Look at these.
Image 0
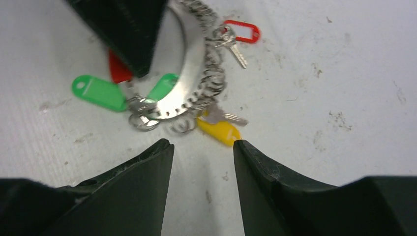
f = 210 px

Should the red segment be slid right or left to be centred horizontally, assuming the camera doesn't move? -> right
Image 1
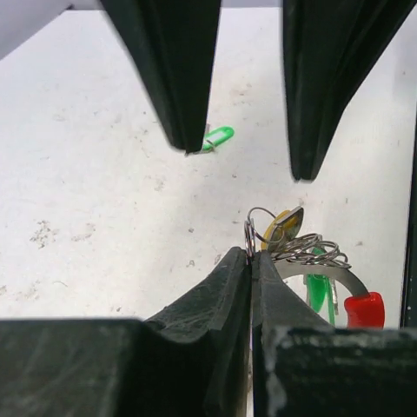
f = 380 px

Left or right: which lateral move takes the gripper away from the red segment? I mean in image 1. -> left
